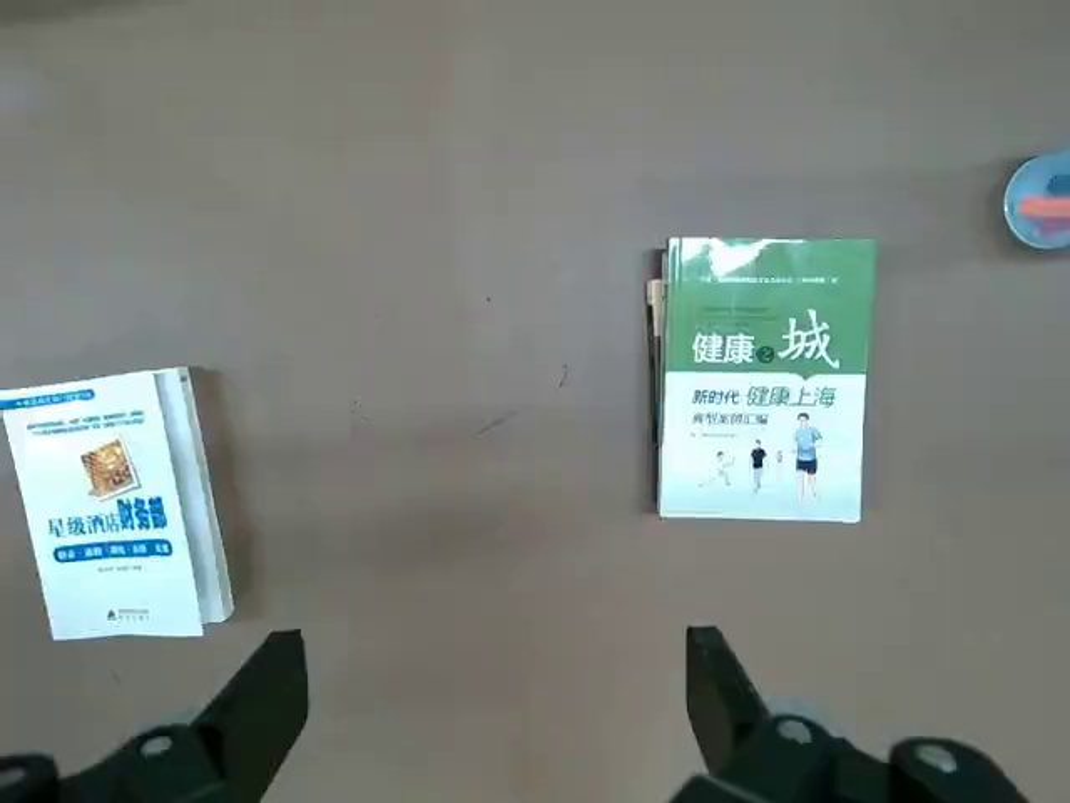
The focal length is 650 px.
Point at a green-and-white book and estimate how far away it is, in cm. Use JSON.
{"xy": [766, 377], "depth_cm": 55.0}
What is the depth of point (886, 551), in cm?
60.2
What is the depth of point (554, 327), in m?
0.589
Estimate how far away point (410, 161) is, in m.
0.578
